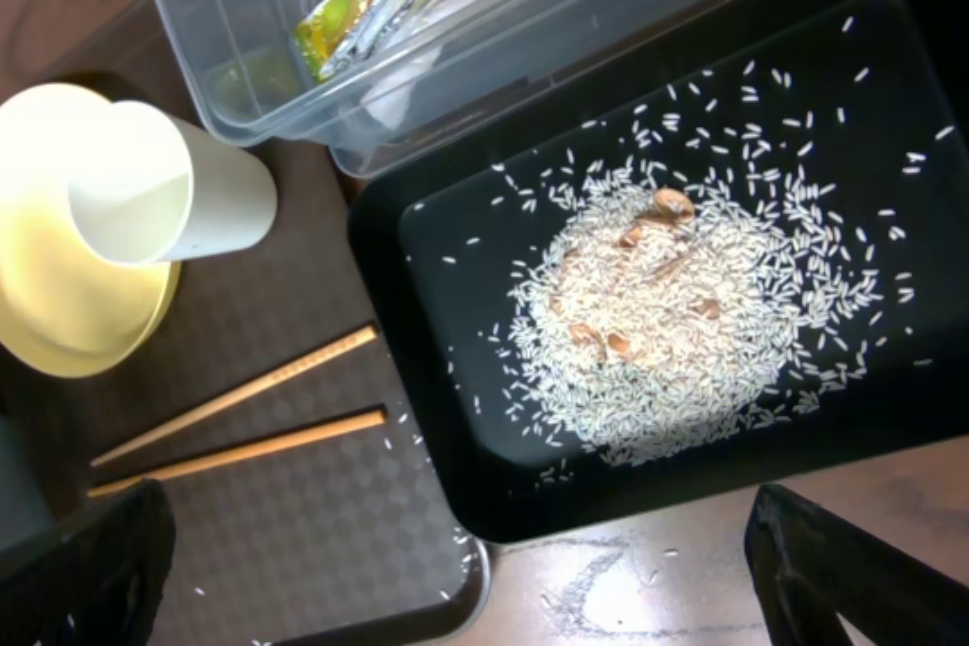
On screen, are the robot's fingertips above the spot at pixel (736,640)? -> yes
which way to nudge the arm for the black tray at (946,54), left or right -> right
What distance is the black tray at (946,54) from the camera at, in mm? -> 233 millimeters
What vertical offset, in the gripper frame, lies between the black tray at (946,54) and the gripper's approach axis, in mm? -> up 72 millimeters
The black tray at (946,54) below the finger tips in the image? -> no
